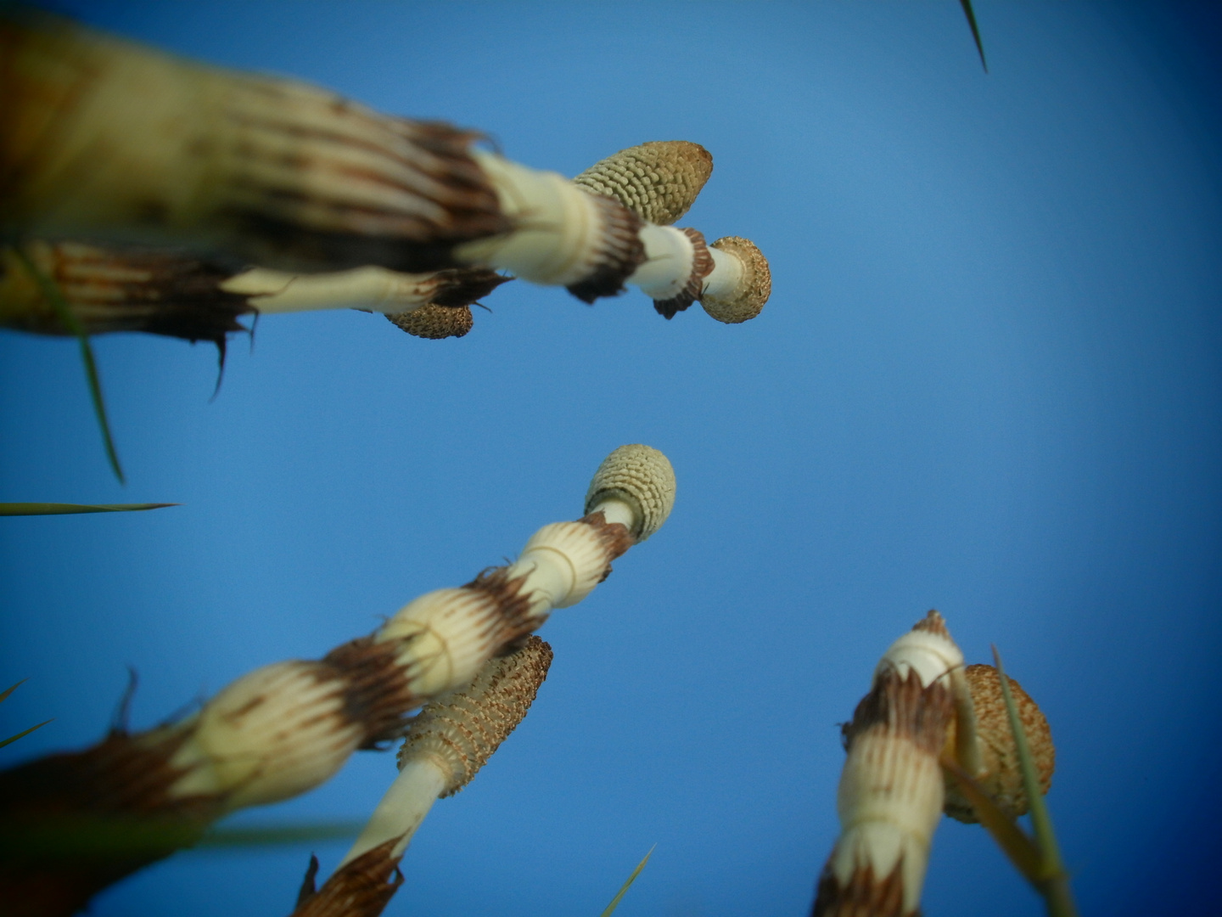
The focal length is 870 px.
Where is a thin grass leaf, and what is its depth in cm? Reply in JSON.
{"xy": [85, 353], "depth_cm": 14.4}
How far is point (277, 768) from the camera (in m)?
0.169
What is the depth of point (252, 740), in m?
0.168
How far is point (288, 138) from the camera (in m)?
0.135
